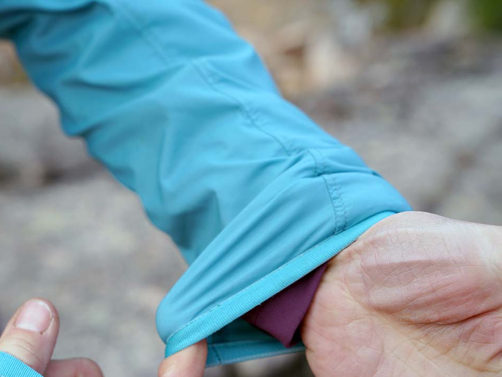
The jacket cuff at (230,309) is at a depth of 35.1 cm.
